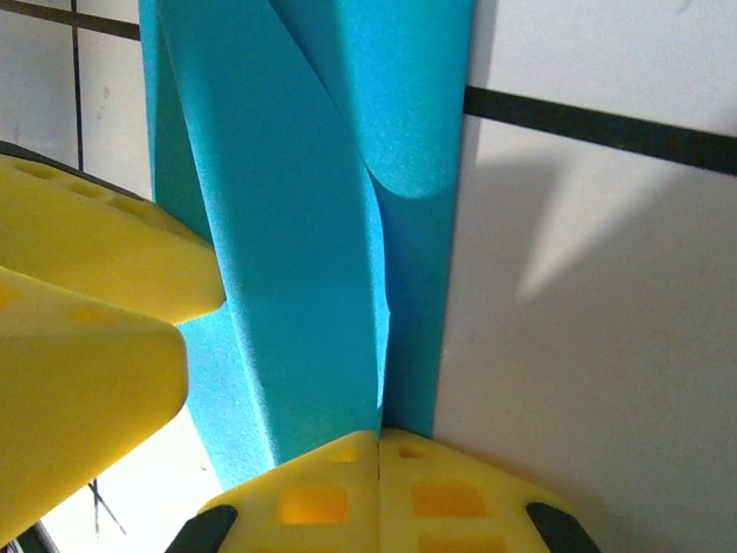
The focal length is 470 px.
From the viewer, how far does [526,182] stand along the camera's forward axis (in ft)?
0.22

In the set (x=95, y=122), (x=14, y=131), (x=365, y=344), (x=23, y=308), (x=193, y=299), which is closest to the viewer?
(x=23, y=308)

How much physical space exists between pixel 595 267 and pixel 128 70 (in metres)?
0.13

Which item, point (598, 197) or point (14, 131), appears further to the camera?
point (14, 131)

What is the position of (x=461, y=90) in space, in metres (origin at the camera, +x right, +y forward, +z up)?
(0.014, 0.070, 0.028)

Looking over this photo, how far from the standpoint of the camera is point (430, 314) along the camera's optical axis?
0.264 ft

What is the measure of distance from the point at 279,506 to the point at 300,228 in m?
0.05

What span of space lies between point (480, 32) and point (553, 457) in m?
0.07

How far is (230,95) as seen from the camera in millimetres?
91

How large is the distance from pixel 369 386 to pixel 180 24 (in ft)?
0.27

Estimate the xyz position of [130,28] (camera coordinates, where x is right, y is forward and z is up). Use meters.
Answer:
(-0.064, 0.125, 0.067)

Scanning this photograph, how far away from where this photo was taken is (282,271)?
0.303 feet

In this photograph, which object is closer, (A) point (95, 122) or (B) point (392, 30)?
(B) point (392, 30)

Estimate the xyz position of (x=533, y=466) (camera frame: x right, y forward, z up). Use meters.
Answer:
(0.027, 0.074, -0.031)

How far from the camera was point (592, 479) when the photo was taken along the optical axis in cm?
6.9

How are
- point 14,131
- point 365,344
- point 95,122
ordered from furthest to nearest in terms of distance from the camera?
point 14,131 > point 95,122 > point 365,344

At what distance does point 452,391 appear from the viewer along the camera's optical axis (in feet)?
0.27

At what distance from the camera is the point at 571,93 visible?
61 millimetres

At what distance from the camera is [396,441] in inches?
3.25

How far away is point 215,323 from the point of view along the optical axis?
12.1 cm

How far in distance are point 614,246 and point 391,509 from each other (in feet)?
0.15

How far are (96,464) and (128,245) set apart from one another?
5.9 centimetres

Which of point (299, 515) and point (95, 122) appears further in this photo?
point (95, 122)
